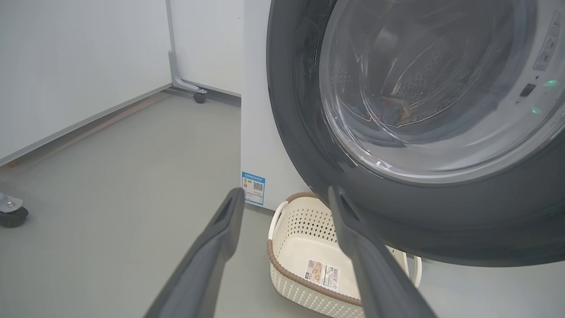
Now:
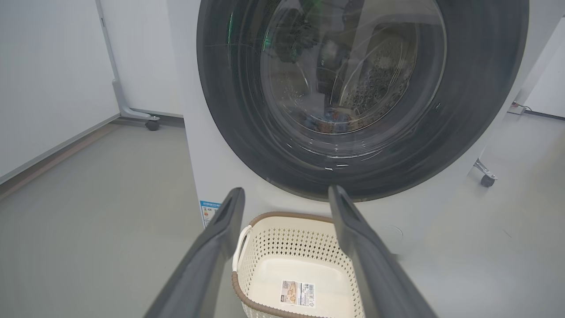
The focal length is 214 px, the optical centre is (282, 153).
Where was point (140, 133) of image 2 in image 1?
[188, 104]
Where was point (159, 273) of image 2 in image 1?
[197, 231]
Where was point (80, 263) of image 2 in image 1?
[131, 211]
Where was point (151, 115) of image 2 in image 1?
[199, 88]
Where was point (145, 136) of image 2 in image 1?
[193, 108]
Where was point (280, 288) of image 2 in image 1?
[306, 266]
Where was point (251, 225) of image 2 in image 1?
[288, 201]
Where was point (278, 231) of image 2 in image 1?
[311, 212]
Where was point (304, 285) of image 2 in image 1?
[329, 268]
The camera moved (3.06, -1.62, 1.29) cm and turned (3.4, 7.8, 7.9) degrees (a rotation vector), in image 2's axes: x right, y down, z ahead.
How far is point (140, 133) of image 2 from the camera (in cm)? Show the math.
In image 1: (188, 104)
Lens distortion: small
Corrected for the turn = (188, 104) rotated by (-3.4, -7.8, -7.9) degrees = (147, 130)
Shift in x = 147 − 140 = 7 px, too small to triangulate
Depth by eye ≈ 103.4 cm
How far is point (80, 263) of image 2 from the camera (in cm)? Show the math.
In image 1: (131, 211)
Lens distortion: too large to triangulate
Depth by eye ≈ 49.3 cm
